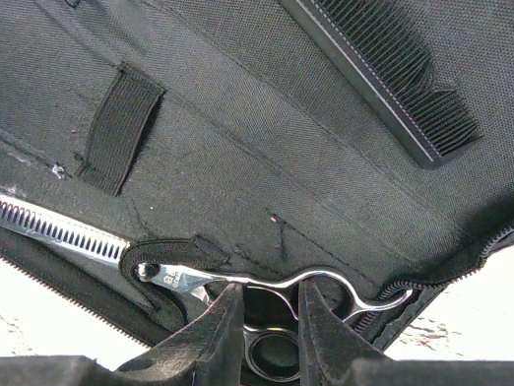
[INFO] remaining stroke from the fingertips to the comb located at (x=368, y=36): 0.03 meters
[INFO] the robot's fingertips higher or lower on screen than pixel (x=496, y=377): higher
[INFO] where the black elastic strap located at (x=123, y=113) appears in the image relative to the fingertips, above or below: above
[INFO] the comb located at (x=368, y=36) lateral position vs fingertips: 0.03 meters to the right
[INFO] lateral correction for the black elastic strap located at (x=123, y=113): 0.05 meters to the left
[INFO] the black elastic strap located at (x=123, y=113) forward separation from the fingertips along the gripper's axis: 0.04 meters
